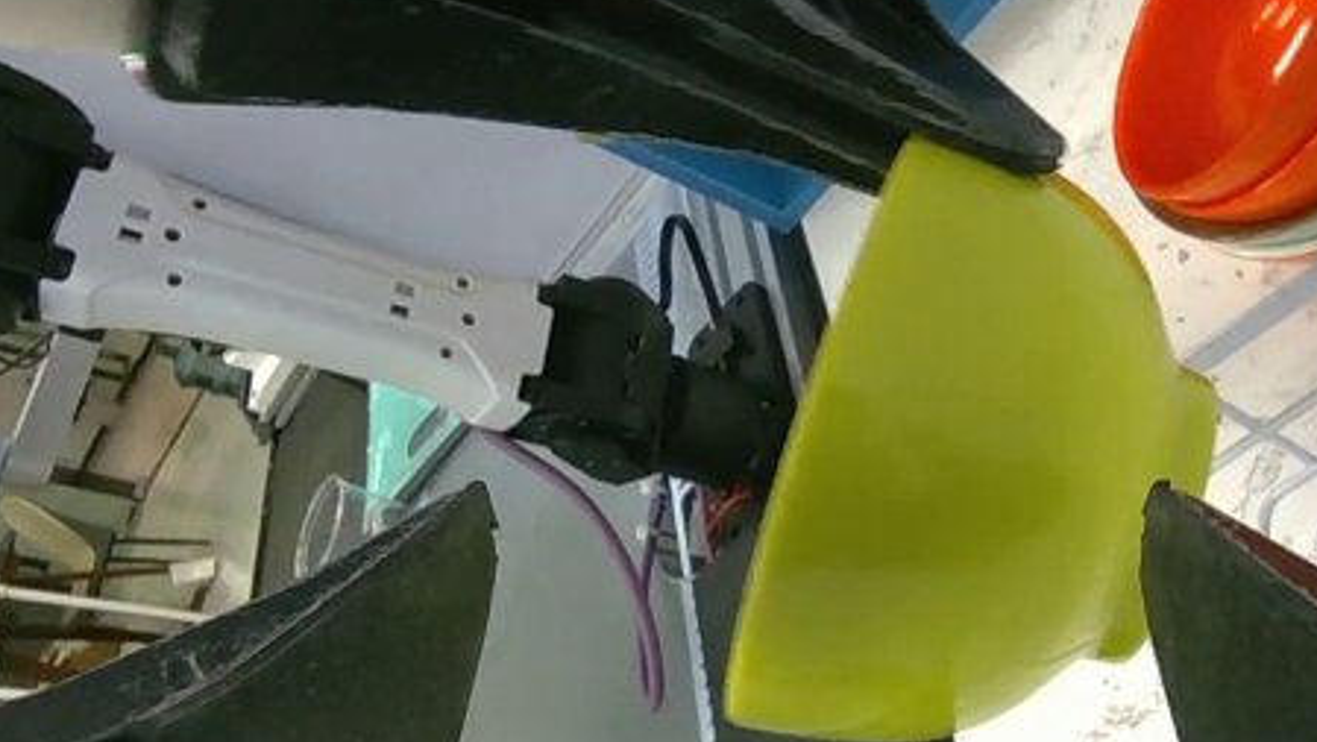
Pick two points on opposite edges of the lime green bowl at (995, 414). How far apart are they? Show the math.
True size ~ 9.1 cm
Edge pixels: (903, 741), (1084, 198)
Apparent size = sqrt((1084 - 903)**2 + (741 - 198)**2) = 572 px
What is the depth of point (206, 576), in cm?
425.2
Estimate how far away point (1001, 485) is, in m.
0.157
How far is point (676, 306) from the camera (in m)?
0.764
